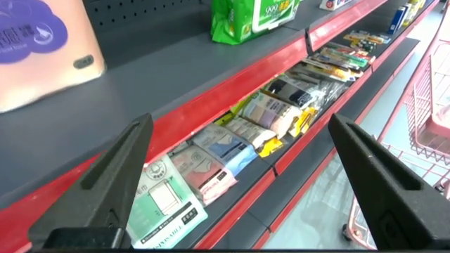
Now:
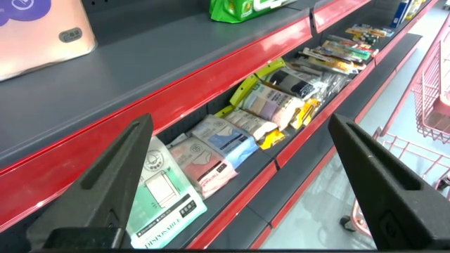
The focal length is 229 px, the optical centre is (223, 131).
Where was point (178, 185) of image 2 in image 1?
[180, 193]
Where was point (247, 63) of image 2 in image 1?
[247, 84]
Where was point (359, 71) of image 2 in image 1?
[356, 78]
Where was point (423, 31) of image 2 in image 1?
[421, 35]
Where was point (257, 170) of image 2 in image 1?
[256, 177]
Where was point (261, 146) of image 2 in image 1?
[260, 154]
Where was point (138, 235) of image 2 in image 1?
[142, 242]
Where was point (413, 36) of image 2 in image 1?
[411, 41]
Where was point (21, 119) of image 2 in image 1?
[43, 145]
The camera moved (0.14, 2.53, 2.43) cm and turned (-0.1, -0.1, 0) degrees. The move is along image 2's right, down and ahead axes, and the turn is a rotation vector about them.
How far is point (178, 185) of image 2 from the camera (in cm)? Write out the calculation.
Same point in image 1: (180, 193)
Lens distortion: small
Without the rotation = (180, 193) rotated by (0.1, 0.1, 0) degrees = (180, 193)
Parallax in y = 193 - 185 = 8 px, too small to triangulate
Estimated depth ≈ 55.3 cm
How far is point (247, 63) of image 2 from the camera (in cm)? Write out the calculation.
Same point in image 1: (247, 84)
Lens distortion: small
Without the rotation = (247, 84) rotated by (0.1, 0.1, 0) degrees = (247, 84)
Parallax in y = 84 - 63 = 21 px
Pixels from centre = 84 - 131 = -47 px
Depth = (focal length × move down - pixels from centre × move ahead) / parallax = (229 × 2.53 - (-47) × 2.43) / 21 = (579.37 - (-114.21)) / 21 = 693.58 / 21 = 33.0 cm
